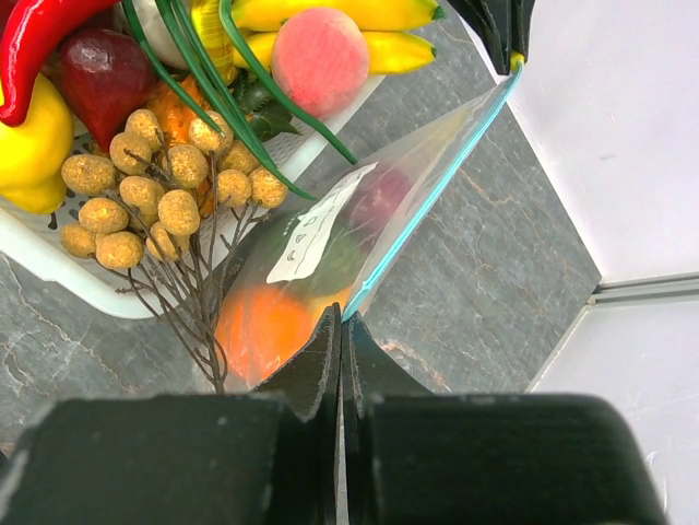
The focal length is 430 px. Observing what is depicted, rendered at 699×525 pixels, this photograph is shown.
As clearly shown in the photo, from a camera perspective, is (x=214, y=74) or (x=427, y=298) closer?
(x=214, y=74)

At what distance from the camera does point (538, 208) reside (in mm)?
635

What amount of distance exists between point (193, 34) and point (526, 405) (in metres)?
0.297

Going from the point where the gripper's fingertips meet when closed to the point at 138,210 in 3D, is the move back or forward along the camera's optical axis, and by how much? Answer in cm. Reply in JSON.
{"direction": "forward", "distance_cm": 8.6}

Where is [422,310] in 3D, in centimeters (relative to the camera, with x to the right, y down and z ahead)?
(8.6, 5.4, 49.3)

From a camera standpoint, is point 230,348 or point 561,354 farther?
point 561,354

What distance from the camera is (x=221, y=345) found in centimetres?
26.6

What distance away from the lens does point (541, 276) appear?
0.611 meters

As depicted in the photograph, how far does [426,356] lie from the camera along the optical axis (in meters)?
0.485

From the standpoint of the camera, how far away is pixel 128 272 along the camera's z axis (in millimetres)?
251

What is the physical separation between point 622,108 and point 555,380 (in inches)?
14.90

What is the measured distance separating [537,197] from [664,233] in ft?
0.590

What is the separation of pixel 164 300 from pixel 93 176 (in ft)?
0.262

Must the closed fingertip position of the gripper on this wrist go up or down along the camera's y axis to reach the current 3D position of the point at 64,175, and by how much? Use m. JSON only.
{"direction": "up", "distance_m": 0.069}

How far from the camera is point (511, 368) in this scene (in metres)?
0.550

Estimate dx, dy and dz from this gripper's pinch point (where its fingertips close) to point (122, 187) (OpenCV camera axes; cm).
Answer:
(-11.9, -6.2, 7.9)

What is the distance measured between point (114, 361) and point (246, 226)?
165 mm

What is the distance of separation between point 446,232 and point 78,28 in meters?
0.417

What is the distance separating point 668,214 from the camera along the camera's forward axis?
58.8 centimetres

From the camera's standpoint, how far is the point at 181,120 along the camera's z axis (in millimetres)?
276

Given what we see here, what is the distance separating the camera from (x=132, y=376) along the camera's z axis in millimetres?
337

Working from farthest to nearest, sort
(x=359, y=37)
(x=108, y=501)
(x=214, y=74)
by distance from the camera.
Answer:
(x=359, y=37), (x=214, y=74), (x=108, y=501)

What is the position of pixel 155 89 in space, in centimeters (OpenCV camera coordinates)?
(-12.3, -11.2, 27.1)

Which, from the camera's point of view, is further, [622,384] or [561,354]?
[561,354]

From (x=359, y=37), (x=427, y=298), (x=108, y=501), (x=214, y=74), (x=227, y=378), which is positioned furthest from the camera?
(x=427, y=298)

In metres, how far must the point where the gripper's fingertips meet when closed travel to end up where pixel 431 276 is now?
0.375

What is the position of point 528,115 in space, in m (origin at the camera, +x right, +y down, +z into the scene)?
(0.276, -0.226, 0.647)
